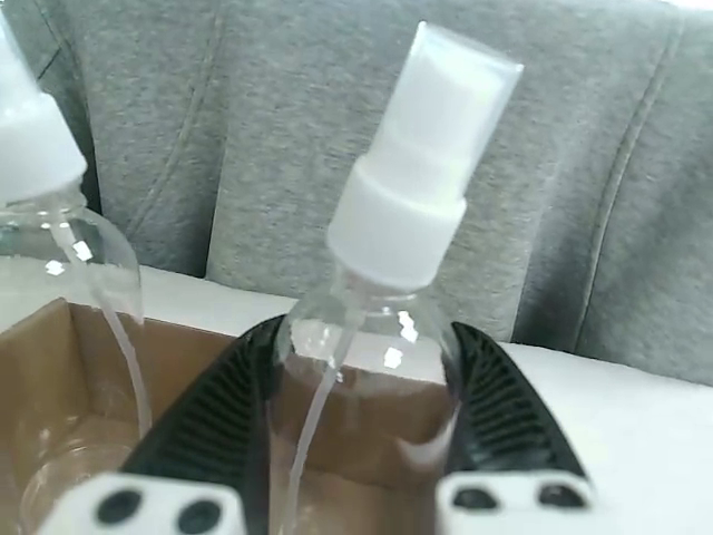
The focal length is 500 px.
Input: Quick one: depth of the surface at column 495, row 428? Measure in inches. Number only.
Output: 3.6
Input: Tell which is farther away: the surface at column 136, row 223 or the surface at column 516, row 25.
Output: surface at column 136, row 223
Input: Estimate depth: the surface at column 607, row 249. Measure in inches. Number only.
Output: 10.7
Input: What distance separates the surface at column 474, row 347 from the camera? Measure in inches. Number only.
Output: 4.7
